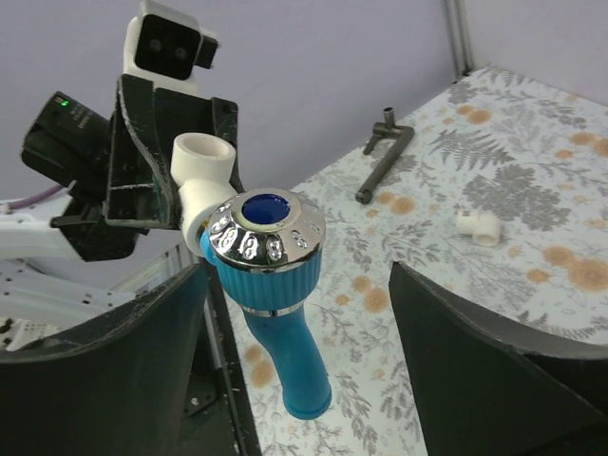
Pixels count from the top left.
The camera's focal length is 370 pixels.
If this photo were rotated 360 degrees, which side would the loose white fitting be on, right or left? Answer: Right.
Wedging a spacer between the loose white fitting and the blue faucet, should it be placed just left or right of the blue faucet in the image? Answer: Right.
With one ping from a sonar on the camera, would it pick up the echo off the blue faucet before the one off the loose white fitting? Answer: Yes.
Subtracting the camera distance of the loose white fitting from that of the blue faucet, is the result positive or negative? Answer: Negative.
